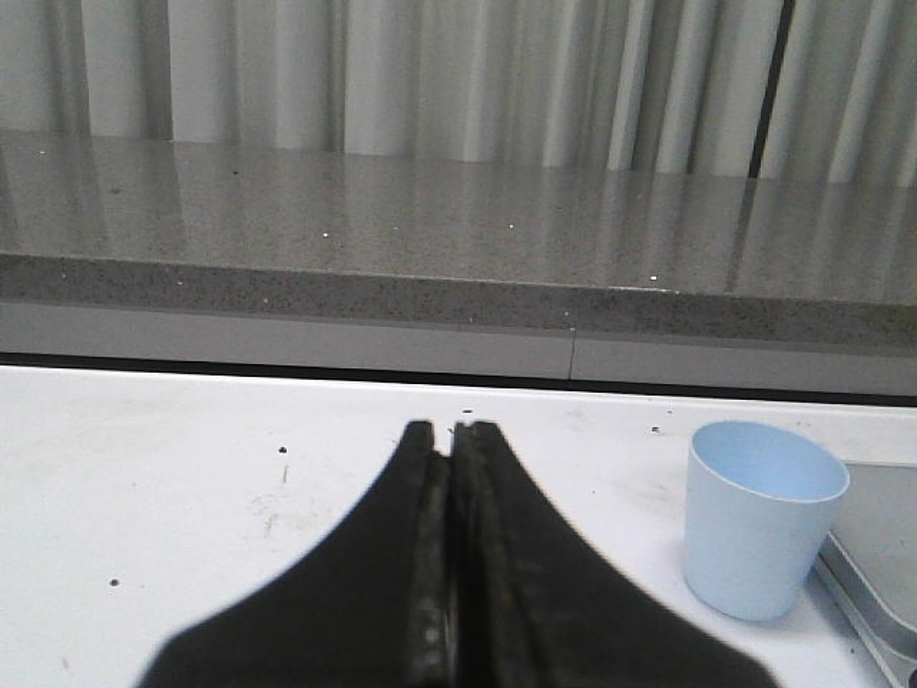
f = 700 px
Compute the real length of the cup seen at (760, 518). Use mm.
103
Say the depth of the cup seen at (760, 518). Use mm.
337
